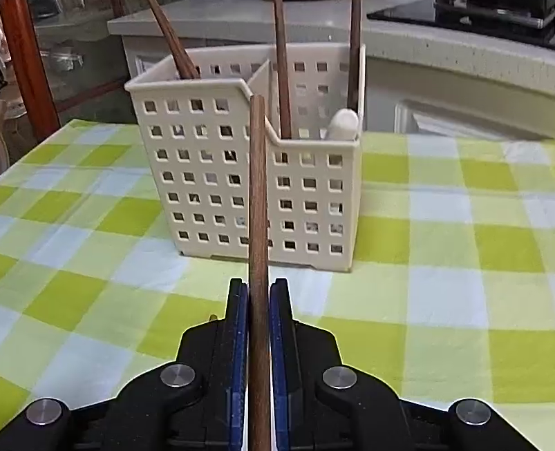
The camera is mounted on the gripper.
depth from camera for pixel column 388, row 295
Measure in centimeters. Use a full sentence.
Pixel column 388, row 295 is at a depth of 29.0 cm.
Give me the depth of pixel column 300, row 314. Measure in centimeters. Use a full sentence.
The camera sees pixel column 300, row 314 at a depth of 28.4 cm.
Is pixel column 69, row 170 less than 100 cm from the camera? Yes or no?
Yes
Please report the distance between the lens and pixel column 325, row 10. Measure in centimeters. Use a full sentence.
The distance between the lens and pixel column 325, row 10 is 71.5 cm.
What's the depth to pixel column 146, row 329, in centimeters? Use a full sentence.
The distance between the lens and pixel column 146, row 329 is 28.1 cm.
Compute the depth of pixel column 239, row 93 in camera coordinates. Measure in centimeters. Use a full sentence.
From where the picture was taken, pixel column 239, row 93 is about 23.9 cm away.
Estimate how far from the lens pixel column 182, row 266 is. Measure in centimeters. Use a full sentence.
The camera depth at pixel column 182, row 266 is 33.2 cm.
